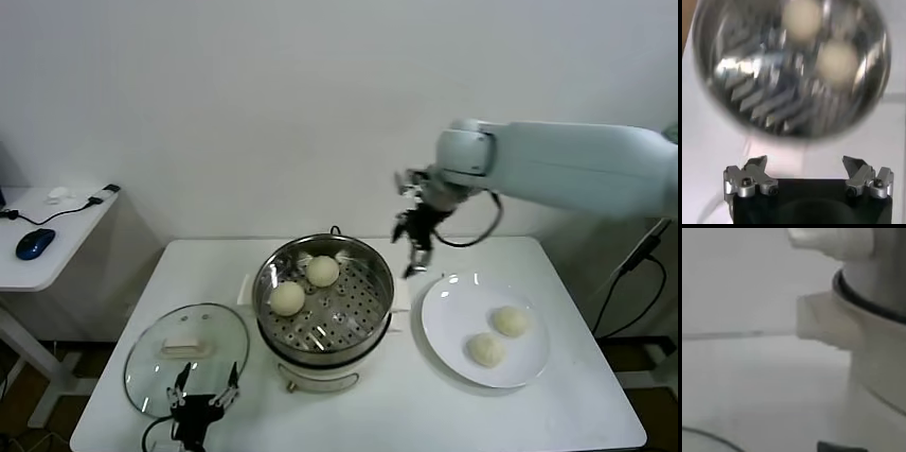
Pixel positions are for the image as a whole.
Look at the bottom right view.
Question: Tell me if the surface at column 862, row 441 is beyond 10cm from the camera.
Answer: Yes.

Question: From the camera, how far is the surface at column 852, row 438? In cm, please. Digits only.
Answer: 35.0

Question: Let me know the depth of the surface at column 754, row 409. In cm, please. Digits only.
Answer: 48.2

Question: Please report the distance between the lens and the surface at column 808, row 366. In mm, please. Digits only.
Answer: 585

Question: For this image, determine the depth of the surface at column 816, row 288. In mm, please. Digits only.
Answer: 685

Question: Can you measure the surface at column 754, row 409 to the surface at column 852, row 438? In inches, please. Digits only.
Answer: 6.1

